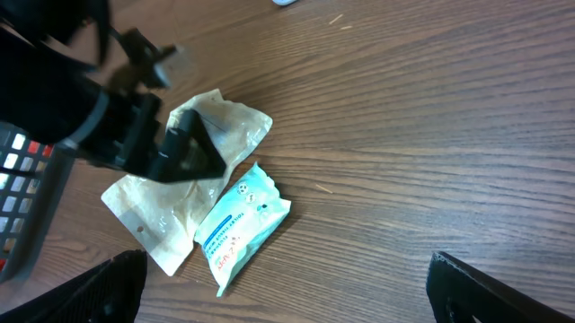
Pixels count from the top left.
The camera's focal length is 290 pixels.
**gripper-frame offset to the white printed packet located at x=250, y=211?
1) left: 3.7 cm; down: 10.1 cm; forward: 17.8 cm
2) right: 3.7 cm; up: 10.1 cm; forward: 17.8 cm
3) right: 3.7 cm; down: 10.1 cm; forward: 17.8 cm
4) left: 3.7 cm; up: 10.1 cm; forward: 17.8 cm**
1

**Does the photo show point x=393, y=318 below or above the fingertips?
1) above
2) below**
2

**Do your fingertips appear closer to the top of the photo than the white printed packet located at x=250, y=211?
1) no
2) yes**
1

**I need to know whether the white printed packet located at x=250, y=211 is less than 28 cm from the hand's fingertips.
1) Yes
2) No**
1

